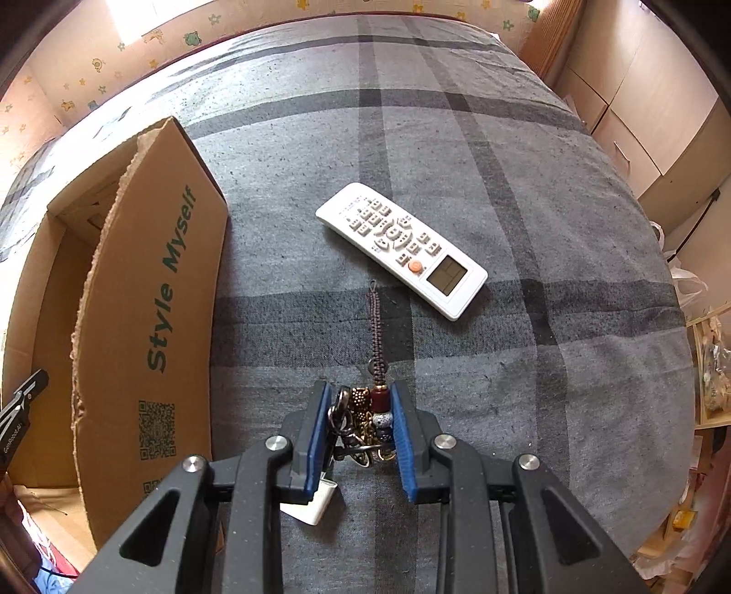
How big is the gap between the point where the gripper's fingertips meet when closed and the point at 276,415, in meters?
0.08

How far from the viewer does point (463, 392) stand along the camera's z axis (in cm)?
16.9

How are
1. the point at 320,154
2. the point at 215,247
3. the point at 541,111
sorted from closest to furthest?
the point at 215,247 < the point at 320,154 < the point at 541,111

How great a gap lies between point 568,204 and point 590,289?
3.88 inches

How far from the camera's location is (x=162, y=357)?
0.13m

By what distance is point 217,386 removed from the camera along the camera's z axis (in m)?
0.18

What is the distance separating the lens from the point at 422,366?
0.18m

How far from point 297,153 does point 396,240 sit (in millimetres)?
155

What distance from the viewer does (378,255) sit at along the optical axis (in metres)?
0.19

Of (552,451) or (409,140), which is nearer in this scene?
(552,451)

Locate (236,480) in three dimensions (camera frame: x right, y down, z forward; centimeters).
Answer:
(-3.2, 4.3, 5.9)

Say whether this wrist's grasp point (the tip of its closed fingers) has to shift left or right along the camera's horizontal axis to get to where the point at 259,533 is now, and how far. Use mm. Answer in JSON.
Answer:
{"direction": "left", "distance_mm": 23}

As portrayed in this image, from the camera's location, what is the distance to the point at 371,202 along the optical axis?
204mm

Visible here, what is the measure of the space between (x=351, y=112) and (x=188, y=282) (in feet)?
0.87

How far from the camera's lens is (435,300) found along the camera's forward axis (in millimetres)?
182

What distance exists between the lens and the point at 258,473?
0.209 feet

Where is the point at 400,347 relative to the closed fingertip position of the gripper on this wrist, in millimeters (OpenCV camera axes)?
(25, -16, 53)

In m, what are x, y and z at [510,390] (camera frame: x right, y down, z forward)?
(0.101, 0.049, 0.166)

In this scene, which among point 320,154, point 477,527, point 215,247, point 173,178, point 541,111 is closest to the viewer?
point 477,527

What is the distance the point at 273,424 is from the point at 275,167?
23.5 centimetres

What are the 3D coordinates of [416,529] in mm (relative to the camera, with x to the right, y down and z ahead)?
(37, 137, 142)

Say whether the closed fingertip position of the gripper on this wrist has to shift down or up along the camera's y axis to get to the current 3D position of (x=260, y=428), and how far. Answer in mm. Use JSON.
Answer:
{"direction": "down", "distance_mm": 38}

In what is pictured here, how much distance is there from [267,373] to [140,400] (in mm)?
90

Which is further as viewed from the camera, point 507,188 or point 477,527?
point 507,188

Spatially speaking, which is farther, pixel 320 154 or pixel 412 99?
pixel 412 99

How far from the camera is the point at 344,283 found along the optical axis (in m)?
0.20

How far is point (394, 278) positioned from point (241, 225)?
143 millimetres
